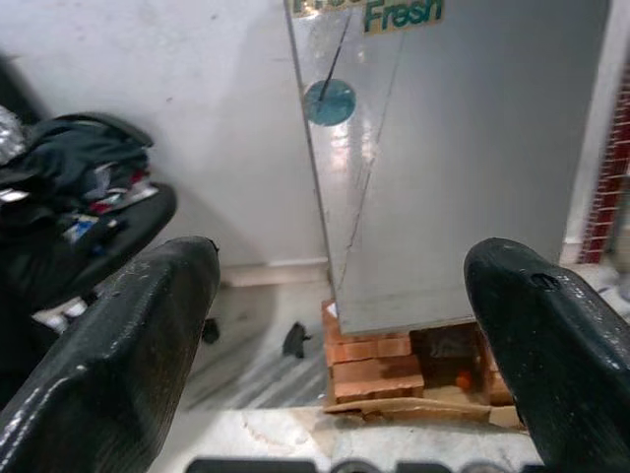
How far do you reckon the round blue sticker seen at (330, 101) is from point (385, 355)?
62.5 cm
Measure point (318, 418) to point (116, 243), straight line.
60.1 cm
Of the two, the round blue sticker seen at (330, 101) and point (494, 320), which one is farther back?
the round blue sticker seen at (330, 101)
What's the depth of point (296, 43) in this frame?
56.4 cm
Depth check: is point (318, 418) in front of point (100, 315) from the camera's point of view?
no
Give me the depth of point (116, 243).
86.6 cm
